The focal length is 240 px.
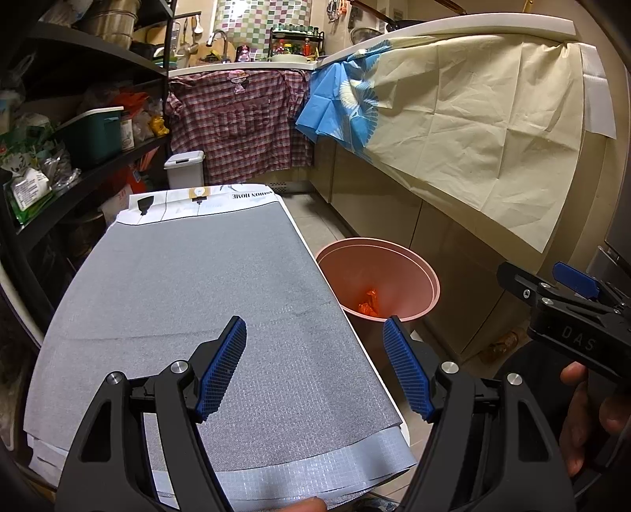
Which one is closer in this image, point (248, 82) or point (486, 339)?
point (486, 339)

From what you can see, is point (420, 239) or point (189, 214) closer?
point (189, 214)

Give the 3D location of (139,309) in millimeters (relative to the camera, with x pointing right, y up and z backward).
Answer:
(-254, -76, -276)

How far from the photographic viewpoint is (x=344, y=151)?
94.3 centimetres

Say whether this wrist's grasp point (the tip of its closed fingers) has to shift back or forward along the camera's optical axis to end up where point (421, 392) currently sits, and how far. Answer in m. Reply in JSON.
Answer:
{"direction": "back", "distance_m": 0.063}

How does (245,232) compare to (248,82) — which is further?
(248,82)

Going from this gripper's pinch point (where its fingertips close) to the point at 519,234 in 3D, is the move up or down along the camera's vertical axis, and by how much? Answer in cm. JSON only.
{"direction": "up", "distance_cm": 6.6}

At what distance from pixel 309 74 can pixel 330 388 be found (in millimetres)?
1429

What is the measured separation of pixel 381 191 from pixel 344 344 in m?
0.60

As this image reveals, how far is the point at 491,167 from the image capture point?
0.988ft

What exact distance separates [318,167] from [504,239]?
1.11 metres

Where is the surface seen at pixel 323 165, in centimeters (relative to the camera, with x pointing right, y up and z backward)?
(4.0, 46.5, -117.7)

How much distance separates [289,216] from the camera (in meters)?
0.55

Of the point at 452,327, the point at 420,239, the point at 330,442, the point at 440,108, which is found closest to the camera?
the point at 330,442

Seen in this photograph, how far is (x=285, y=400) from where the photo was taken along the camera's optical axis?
0.676 feet

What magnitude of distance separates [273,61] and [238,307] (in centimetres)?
148.5

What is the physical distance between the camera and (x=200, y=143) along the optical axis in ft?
3.65

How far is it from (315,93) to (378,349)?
3.354 feet

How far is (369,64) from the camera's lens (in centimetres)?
55.4

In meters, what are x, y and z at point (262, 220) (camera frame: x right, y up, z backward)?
(-0.113, 0.076, -0.502)

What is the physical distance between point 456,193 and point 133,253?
2.035 feet

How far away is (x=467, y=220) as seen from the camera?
36.3 cm

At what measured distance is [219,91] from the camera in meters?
0.99

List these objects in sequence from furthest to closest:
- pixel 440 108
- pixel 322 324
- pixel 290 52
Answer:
pixel 290 52 → pixel 440 108 → pixel 322 324

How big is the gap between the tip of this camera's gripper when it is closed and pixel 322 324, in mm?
154

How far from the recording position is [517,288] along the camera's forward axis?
0.383 feet

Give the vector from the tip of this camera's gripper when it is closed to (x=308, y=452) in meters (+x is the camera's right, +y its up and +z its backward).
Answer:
(-0.006, -0.138, -0.032)
